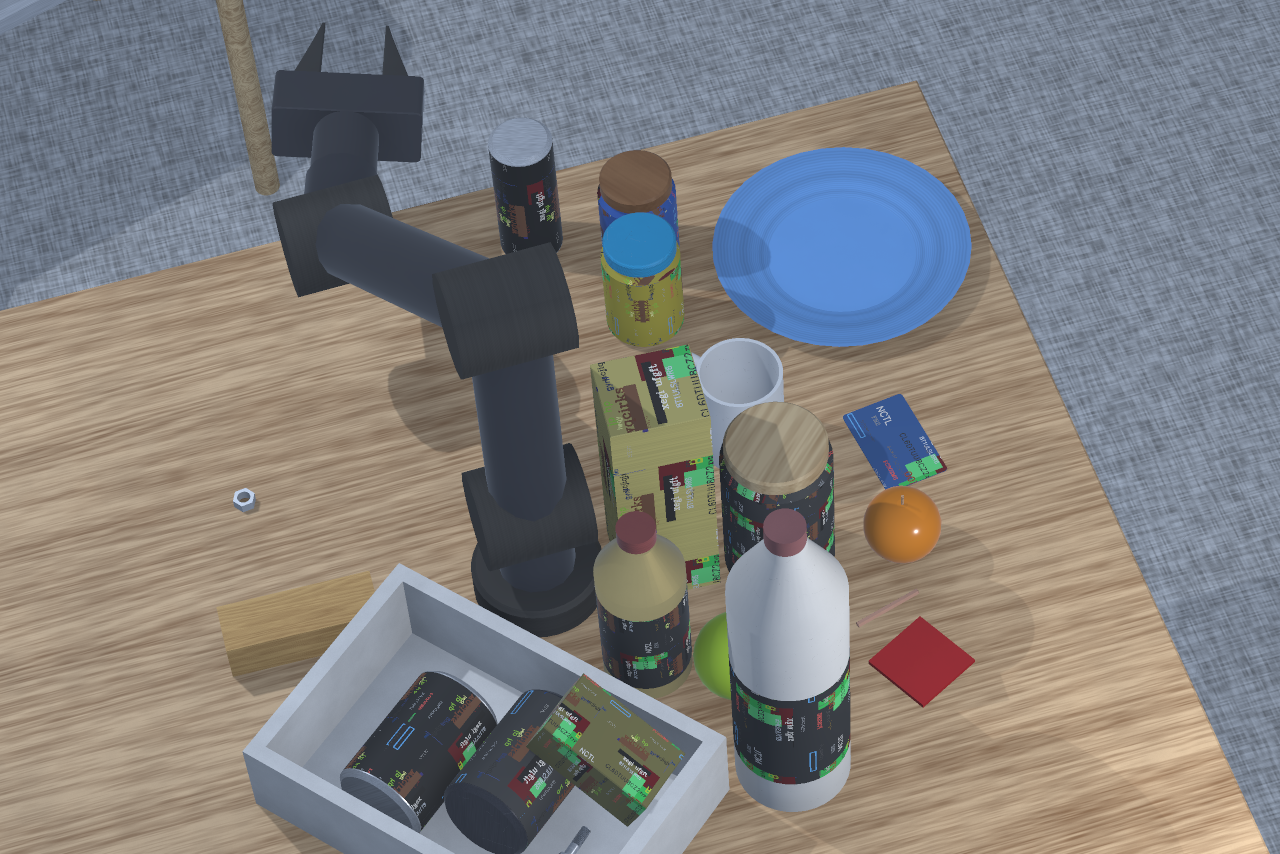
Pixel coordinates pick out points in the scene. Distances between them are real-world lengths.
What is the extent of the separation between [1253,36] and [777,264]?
126.6cm

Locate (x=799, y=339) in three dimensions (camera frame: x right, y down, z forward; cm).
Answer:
(13.1, -7.2, 297.2)

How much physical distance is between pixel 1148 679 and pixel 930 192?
507 millimetres

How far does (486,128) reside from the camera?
4094 mm

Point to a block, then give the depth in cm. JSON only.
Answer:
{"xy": [290, 622], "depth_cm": 280.6}

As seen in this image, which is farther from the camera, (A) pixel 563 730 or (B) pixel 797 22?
(B) pixel 797 22

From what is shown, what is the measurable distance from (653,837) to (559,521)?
0.856 ft

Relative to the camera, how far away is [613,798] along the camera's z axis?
2.65m

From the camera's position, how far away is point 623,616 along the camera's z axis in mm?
2702

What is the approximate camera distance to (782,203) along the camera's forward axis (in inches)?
120.94

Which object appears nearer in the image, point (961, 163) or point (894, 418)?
point (894, 418)

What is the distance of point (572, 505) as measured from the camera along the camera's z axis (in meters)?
2.74

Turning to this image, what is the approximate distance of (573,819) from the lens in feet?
8.94

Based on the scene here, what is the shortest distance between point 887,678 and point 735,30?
1525mm

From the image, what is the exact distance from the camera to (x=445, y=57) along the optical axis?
163.91 inches

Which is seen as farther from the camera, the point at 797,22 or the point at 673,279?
the point at 797,22

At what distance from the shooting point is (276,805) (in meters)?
2.73

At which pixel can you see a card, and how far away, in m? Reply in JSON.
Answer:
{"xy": [894, 442], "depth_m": 2.923}

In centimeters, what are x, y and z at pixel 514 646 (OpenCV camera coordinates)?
(-9.5, 16.7, 274.5)
